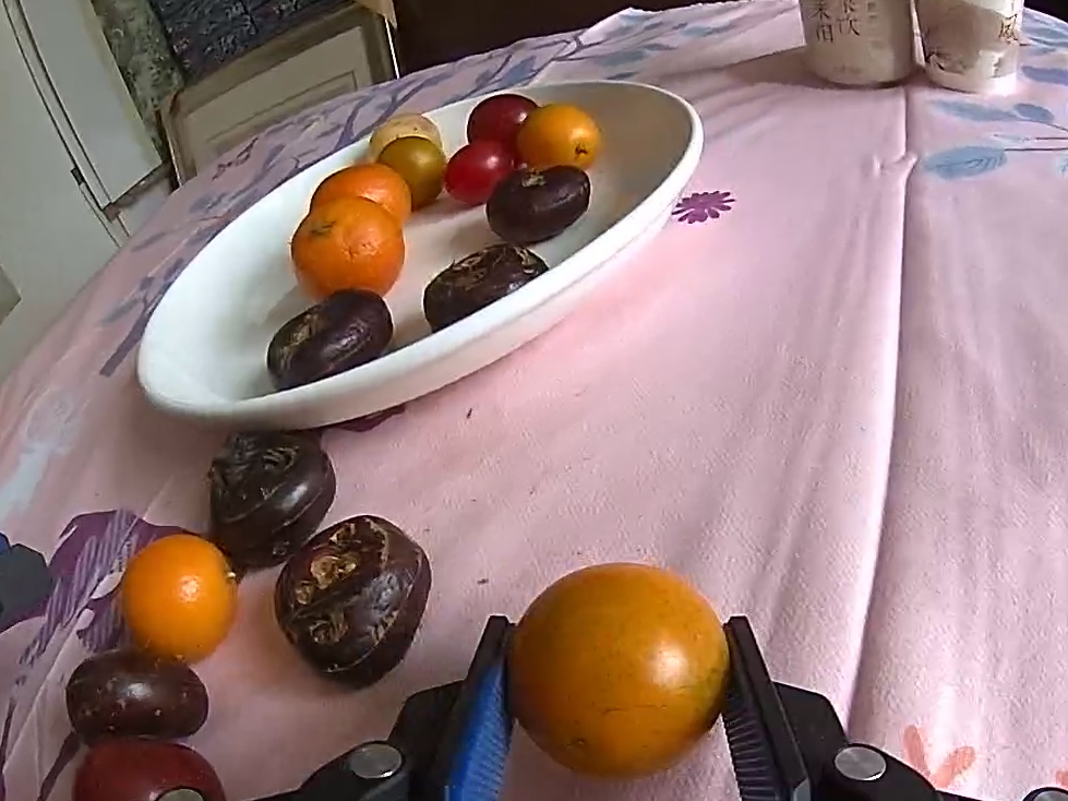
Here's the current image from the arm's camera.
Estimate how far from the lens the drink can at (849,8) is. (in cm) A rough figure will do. 28 cm.
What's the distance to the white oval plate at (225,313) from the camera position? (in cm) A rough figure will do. 28 cm.
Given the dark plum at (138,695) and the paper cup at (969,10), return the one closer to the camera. The dark plum.
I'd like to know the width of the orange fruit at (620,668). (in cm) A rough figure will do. 3 cm.
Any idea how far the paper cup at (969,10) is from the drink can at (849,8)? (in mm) 66 mm.
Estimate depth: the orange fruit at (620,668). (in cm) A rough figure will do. 10 cm.
